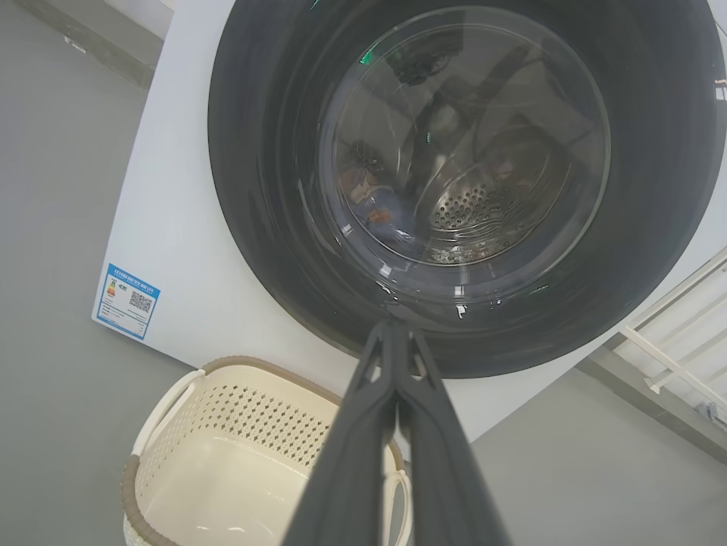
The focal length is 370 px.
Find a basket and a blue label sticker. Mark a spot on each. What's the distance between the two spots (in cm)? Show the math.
Basket: at (236, 425), depth ≈ 47.7 cm
Blue label sticker: at (129, 298), depth ≈ 45.3 cm
Gap in the image plane ≈ 21.0 cm
Depth gap = 47.7 - 45.3 = 2.4 cm
Total distance = √(gap in the image plane² + depth gap²) = √(21.0² + 2.4²) = 21.1 cm
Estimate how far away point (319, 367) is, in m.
0.497
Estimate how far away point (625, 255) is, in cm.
37.1
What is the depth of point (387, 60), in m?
0.328
